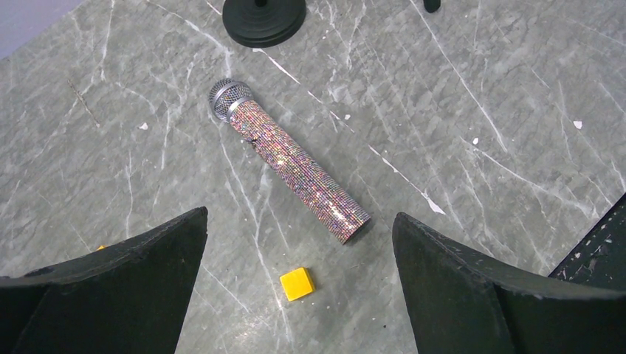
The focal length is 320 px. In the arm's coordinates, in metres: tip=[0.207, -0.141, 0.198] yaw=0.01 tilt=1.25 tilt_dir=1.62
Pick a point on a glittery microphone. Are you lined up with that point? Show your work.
Glittery microphone: pixel (342, 215)
Spot straight below the gripper: (329, 260)
Offset right in the image ≈ 0.015 m
Offset up in the image ≈ 0.037 m
Image right, in the arm's axes = (cos(yaw), sin(yaw)) = (cos(0.01), sin(0.01)) = (1.000, 0.010)
Image up, in the arm's axes = (-sin(yaw), cos(yaw)) = (-0.010, 1.000)
Move = offset right * image right + offset up * image up = 0.015 * (1.000, 0.010) + 0.037 * (-0.010, 1.000) = (0.015, 0.037) m
Target = tip + move = (0.207, -0.141) + (0.015, 0.037) = (0.222, -0.104) m
Length of the move = sqrt(0.015^2 + 0.037^2) = 0.040 m
Lined up (within 0.02 m)? 0.040 >= 0.02, so no
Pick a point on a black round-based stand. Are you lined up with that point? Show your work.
Black round-based stand: pixel (261, 21)
Spot straight below the gripper: (329, 260)
Offset right in the image ≈ -0.083 m
Offset up in the image ≈ 0.300 m
Image right, in the arm's axes = (cos(yaw), sin(yaw)) = (cos(0.01), sin(0.01)) = (1.000, 0.010)
Image up, in the arm's axes = (-sin(yaw), cos(yaw)) = (-0.010, 1.000)
Move = offset right * image right + offset up * image up = -0.083 * (1.000, 0.010) + 0.300 * (-0.010, 1.000) = (-0.086, 0.299) m
Target = tip + move = (0.207, -0.141) + (-0.086, 0.299) = (0.121, 0.158) m
Length of the move = sqrt((-0.086)^2 + 0.299^2) = 0.311 m
Lined up (within 0.02 m)? 0.311 >= 0.02, so no
